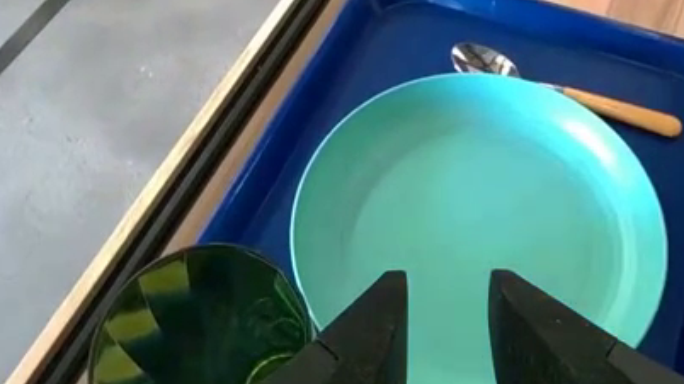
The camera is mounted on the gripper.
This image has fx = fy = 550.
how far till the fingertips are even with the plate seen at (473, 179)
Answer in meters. 0.308 meters
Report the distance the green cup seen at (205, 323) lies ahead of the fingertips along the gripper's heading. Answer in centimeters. 14.6 centimeters
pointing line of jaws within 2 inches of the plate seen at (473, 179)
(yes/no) No
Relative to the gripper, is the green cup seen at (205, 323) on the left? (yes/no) Yes
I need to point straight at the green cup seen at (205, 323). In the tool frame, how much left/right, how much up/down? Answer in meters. 0.112 meters left, 0.099 meters down
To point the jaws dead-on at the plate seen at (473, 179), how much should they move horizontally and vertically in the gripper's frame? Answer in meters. 0.042 meters right, 0.073 meters down
